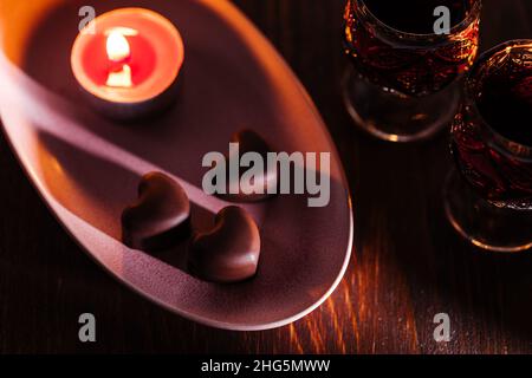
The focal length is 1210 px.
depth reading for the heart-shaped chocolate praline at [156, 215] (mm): 377
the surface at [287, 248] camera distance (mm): 387
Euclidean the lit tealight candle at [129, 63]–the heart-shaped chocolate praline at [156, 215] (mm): 61
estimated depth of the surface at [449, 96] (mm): 424
